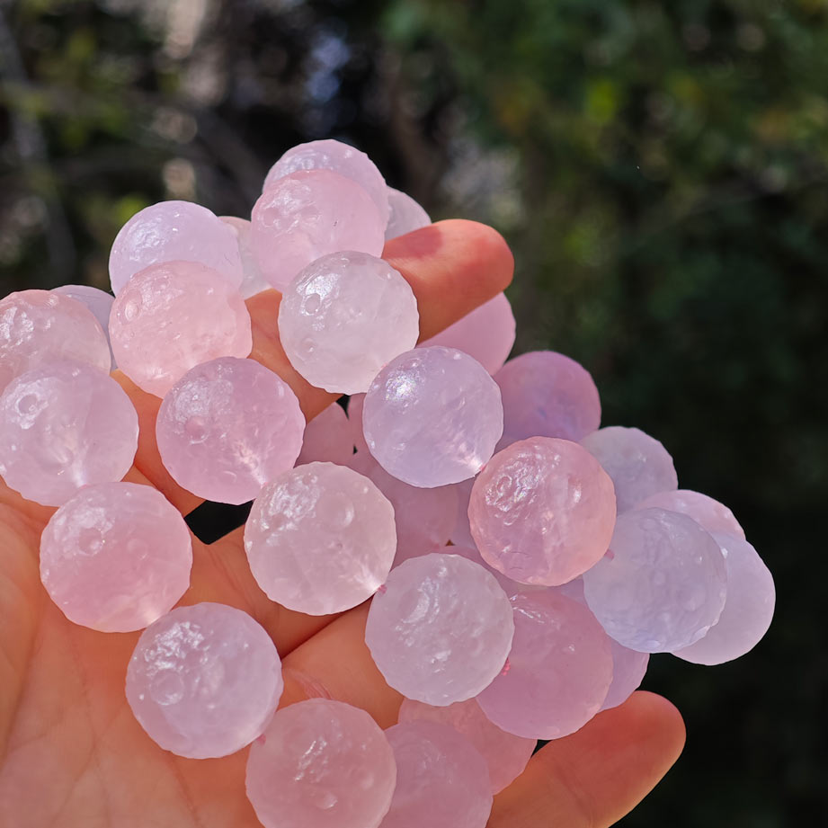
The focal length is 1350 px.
Query: For my lab report, what is the width of the pink translucent bead seen at column 204, row 680? [centimetres] Answer in JSON.
Result: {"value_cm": 2.1}
Query: Guess how far the pink translucent bead seen at column 204, row 680 is from the lens. [centimetres] Answer in JSON.
Result: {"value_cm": 18.1}
